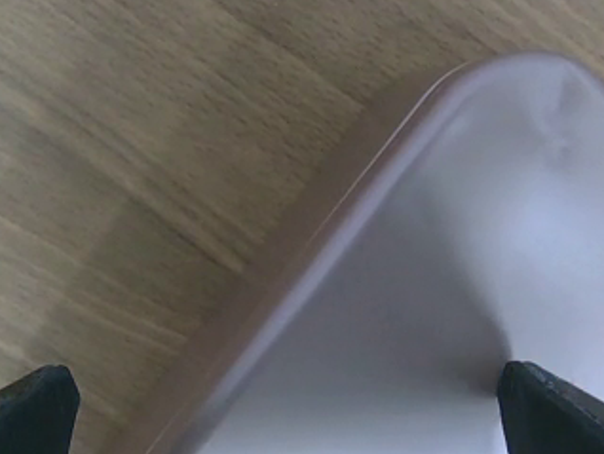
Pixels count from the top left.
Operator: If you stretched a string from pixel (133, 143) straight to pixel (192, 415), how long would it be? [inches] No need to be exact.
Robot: 3 inches
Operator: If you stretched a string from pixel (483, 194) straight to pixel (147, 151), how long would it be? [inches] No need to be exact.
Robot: 4 inches
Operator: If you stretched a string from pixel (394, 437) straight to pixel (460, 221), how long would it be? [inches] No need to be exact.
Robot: 2 inches
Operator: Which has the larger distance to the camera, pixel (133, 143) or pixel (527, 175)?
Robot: pixel (133, 143)
